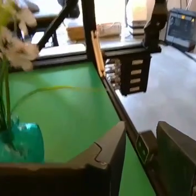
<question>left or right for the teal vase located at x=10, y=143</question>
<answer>Left.</answer>
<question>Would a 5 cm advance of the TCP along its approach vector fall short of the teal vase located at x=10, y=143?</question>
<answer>Yep.</answer>
